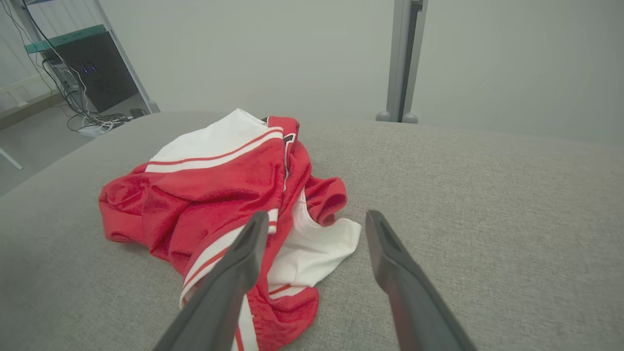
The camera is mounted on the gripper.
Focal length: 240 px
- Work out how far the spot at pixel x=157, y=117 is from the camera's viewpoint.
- Maybe 513 millimeters.
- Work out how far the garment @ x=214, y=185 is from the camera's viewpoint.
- Maybe 193 millimeters.
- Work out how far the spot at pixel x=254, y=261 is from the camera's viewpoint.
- Maybe 81 millimeters.
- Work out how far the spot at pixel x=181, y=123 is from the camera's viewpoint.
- Maybe 456 millimeters.
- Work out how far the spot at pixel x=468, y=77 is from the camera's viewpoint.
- Maybe 540 millimeters.
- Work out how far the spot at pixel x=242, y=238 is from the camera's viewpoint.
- Maybe 86 millimeters.
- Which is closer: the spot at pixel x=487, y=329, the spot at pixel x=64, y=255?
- The spot at pixel x=487, y=329, I think.
